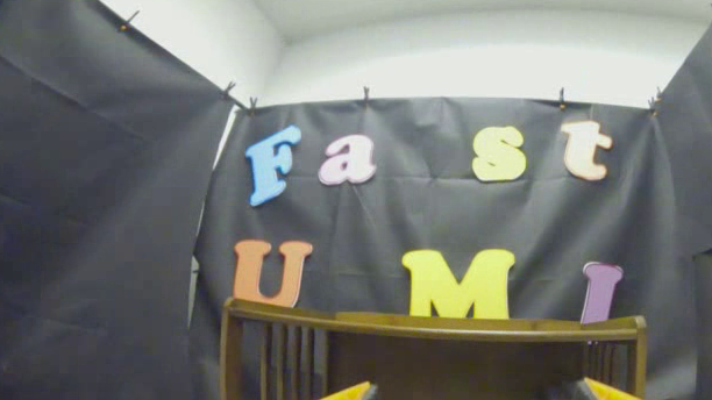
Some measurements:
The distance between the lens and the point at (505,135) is 49.9 in.
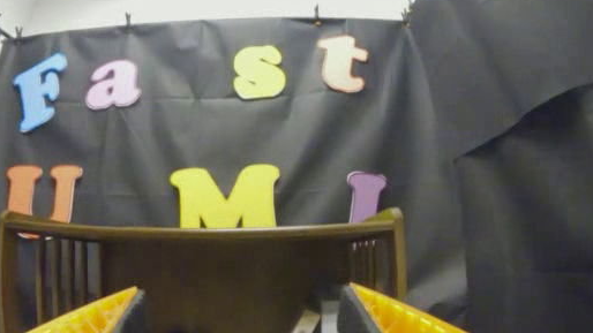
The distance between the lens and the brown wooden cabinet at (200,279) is 28.5 in.
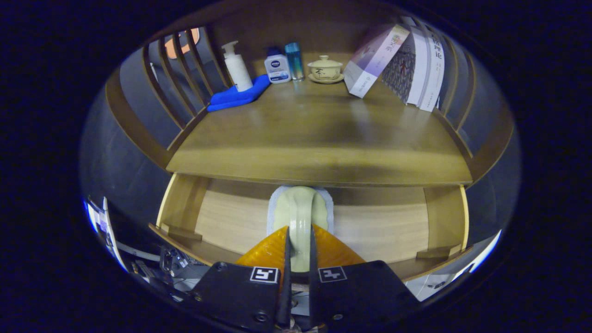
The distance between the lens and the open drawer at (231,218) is 10.2 in.
